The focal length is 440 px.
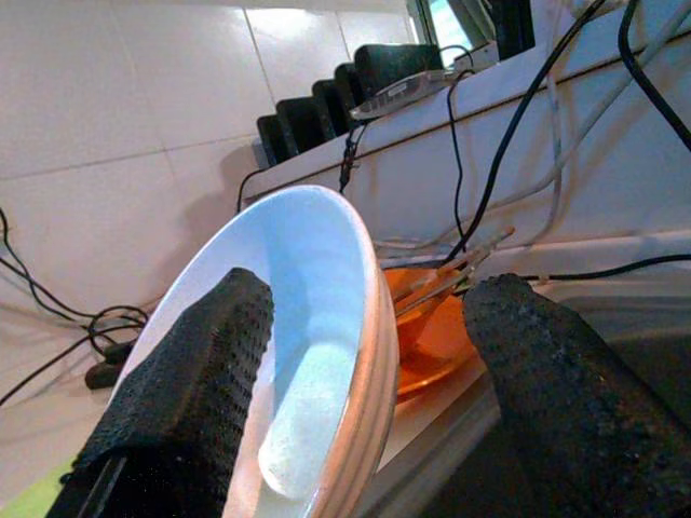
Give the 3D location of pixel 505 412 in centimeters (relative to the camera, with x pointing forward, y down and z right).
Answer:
(8.0, 3.0, 3.0)

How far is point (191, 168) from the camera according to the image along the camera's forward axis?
82.3 centimetres

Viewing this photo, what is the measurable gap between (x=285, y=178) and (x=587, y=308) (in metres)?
0.55

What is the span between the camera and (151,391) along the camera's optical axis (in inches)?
2.41

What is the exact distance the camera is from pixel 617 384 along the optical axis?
0.203 feet

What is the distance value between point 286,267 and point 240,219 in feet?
0.10

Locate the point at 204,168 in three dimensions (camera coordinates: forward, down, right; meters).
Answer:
(0.838, -0.166, -0.270)

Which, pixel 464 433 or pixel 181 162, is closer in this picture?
pixel 464 433

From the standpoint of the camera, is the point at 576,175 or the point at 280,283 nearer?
the point at 280,283

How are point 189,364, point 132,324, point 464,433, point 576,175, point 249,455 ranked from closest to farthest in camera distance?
1. point 189,364
2. point 249,455
3. point 464,433
4. point 576,175
5. point 132,324

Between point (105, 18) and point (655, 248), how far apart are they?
0.89 metres

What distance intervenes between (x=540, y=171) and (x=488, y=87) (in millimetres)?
98

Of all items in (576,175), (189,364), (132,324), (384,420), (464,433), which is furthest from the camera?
(132,324)

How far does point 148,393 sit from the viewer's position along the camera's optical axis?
2.40 inches

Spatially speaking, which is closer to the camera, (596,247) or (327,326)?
(327,326)

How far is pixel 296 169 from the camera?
738mm

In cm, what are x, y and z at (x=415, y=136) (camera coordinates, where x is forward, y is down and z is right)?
(52.0, -14.2, 8.7)

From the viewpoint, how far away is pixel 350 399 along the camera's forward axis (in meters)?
0.10

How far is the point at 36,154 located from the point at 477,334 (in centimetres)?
79.5

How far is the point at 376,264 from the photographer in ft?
0.40

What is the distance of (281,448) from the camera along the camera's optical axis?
0.594 ft

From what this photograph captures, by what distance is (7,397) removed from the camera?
2.044 feet

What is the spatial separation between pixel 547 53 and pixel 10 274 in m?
0.75
